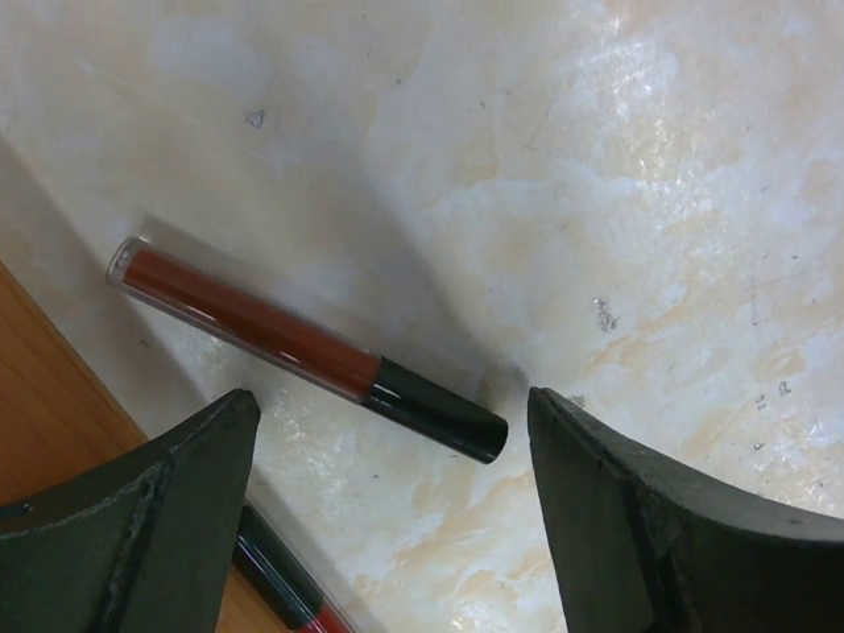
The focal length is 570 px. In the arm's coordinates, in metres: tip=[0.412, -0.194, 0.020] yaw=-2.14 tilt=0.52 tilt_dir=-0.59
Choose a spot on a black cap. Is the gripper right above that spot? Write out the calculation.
Black cap: at (413, 401)
Spot straight below the gripper: (389, 390)
Error right in the picture ~ 0.006 m
Error up in the picture ~ 0.000 m
Picture right, in the arm's axes = (cos(yaw), sin(yaw)) = (cos(-2.14), sin(-2.14)) = (-0.539, -0.842)
Picture up, in the arm's axes = (-sin(yaw), cos(yaw)) = (0.842, -0.539)
Move = error right * picture right + error up * picture up = 0.006 * (-0.539, -0.842) + 0.000 * (0.842, -0.539) = (-0.003, -0.005) m
Target = tip + move = (0.412, -0.194) + (-0.003, -0.005) = (0.409, -0.199) m
Length of the move = sqrt((-0.003)**2 + (-0.005)**2) = 0.006 m
Lined up (within 0.02 m)? 0.006 < 0.02, so yes
